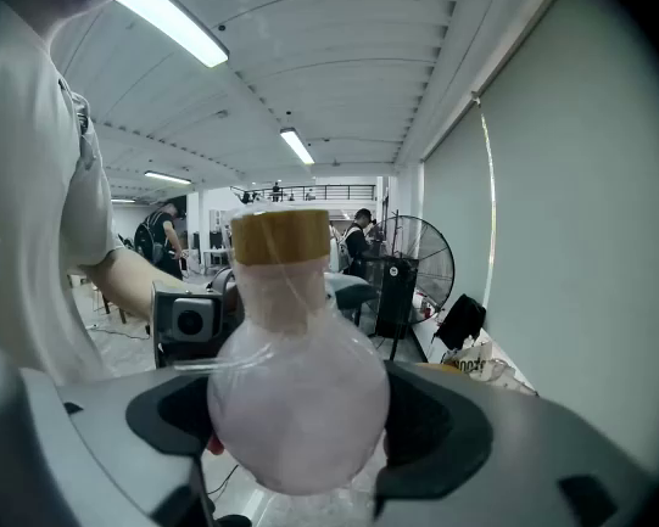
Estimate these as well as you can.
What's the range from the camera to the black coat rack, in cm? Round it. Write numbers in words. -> Not in this picture.
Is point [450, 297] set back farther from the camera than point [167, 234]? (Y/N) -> Y.
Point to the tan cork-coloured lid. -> [281, 236]
